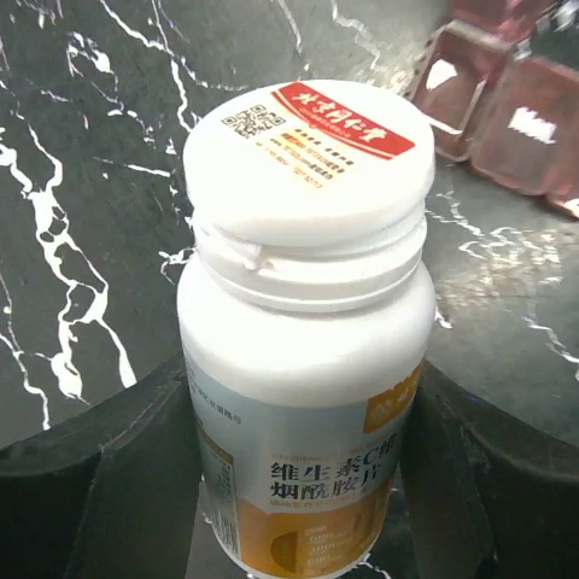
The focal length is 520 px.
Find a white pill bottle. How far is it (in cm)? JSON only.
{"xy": [305, 294], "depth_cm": 7.8}
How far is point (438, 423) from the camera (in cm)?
9.8
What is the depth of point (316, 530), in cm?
11.1
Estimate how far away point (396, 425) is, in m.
0.103
